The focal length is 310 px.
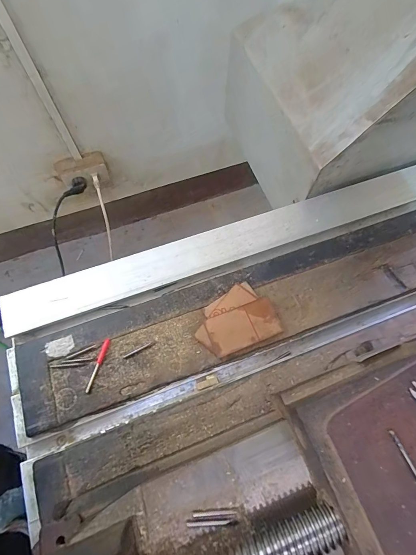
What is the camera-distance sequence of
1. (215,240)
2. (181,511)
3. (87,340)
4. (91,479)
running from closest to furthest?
(181,511) → (91,479) → (87,340) → (215,240)

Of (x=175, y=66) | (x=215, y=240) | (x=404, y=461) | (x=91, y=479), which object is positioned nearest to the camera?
(x=404, y=461)

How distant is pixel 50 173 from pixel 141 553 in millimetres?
872

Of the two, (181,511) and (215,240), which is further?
(215,240)

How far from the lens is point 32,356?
28.6 cm

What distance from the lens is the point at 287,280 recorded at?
32.2 cm

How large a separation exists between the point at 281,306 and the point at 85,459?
220 millimetres

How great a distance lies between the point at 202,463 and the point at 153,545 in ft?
0.170

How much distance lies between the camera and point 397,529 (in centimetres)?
16.3

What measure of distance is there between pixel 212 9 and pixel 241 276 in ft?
2.293

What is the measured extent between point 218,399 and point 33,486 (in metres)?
0.167

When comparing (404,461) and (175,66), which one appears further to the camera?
(175,66)

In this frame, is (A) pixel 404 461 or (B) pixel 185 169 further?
(B) pixel 185 169

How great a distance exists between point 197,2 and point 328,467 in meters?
0.843

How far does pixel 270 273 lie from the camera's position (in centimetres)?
32.4

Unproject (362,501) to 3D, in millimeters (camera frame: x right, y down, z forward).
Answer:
(83, 120, 168)

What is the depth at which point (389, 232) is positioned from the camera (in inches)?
13.63

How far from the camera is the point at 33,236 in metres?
1.037

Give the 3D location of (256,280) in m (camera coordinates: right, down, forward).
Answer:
(0.050, 0.004, 0.320)

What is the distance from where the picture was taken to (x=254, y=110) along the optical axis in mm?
924

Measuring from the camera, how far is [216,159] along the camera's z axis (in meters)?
1.059

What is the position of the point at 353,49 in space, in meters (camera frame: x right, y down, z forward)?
(0.148, -0.231, 0.312)

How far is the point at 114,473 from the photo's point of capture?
257 mm
